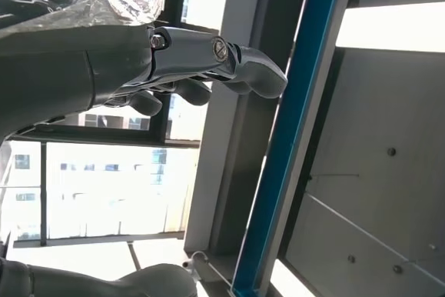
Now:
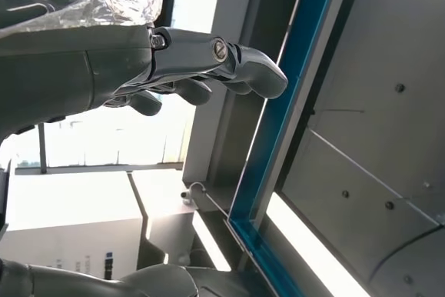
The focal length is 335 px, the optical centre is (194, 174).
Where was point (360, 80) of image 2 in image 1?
[352, 146]
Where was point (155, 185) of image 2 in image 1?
[156, 255]
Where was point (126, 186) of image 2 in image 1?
[126, 256]
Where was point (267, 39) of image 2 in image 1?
[260, 111]
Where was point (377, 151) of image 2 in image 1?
[377, 214]
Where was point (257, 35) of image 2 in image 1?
[251, 108]
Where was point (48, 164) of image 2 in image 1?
[49, 236]
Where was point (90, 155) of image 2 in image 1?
[91, 225]
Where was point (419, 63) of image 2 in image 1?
[405, 129]
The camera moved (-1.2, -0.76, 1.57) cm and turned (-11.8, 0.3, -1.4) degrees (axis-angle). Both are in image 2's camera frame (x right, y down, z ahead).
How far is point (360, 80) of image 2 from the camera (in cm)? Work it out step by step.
Match in image 1: (352, 146)
Lens distortion: small
With the camera's turn undone = (352, 146) rotated by (11.8, -0.3, 1.4) degrees = (357, 79)
Disparity in x = 357 − 360 = -3 px, too small to triangulate
Estimated depth ≈ 220.9 cm
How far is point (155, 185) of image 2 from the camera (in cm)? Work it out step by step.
Match in image 1: (156, 255)
Lens distortion: small
With the camera's turn undone = (156, 255) rotated by (11.8, -0.3, 1.4) degrees = (154, 184)
Disparity in x = 154 − 155 = -1 px, too small to triangulate
Estimated depth ≈ 360.5 cm
